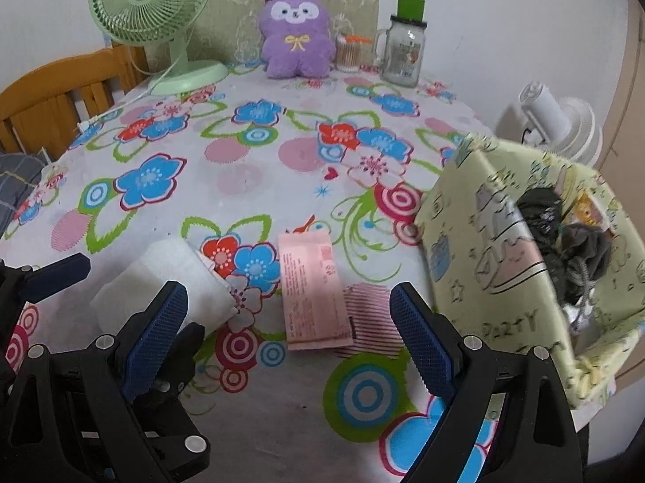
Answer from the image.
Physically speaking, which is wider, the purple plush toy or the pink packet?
The purple plush toy.
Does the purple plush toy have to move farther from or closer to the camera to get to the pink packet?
Closer.
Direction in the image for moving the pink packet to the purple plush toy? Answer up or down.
Up.
